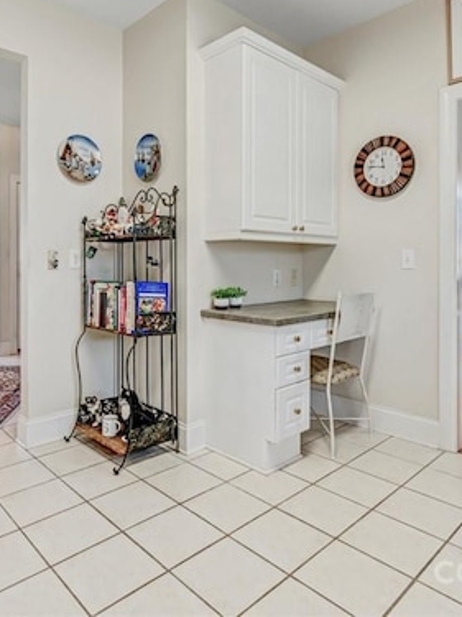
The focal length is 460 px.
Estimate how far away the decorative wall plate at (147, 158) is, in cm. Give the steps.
Endpoints: (149, 133), (146, 182)
True size ~ 31.3 cm
Apparent size = sqrt((149 - 146)**2 + (182 - 133)**2) = 49 px
Depth = focal length * true size / apparent size = 460 * 31.3 / 49 = 293.8 cm
